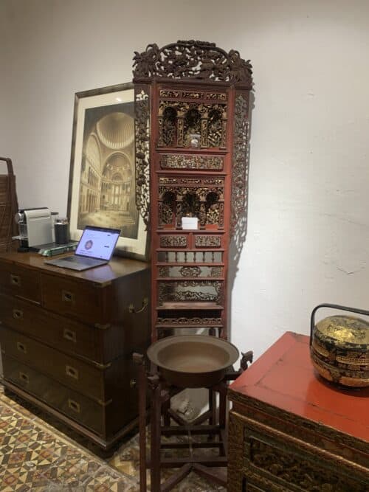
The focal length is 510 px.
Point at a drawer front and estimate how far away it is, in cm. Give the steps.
Location: (74, 299)
Edges: (42, 286), (108, 320)
Size in the image = √((108 − 42)² + (320 − 286)²) = 74 px
Actual size ≈ 39.1 cm
Depth = focal length × actual size ÷ size in the image = 510 × 39.1 ÷ 74 = 269.5 cm
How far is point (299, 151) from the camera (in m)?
2.496
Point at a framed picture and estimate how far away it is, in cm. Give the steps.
Location: (105, 168)
Edges: (98, 88), (117, 254)
Size in the image = √((117 − 98)² + (254 − 88)²) = 167 px
Actual size ≈ 102.4 cm
Depth = focal length × actual size ÷ size in the image = 510 × 102.4 ÷ 167 = 312.7 cm
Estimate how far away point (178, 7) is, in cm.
273.2
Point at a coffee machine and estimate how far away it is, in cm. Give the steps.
Location: (34, 228)
Edges: (30, 249), (38, 208)
Size in the image = √((38 − 30)² + (249 − 208)²) = 42 px
Actual size ≈ 26.8 cm
Depth = focal length × actual size ÷ size in the image = 510 × 26.8 ÷ 42 = 325.4 cm
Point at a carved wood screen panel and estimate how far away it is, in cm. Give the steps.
Location: (191, 175)
Edges: (189, 326), (191, 40)
Size in the image = √((191 − 189)² + (326 − 40)²) = 286 px
Actual size ≈ 139.4 cm
Depth = focal length × actual size ÷ size in the image = 510 × 139.4 ÷ 286 = 248.6 cm
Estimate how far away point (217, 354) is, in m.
2.399
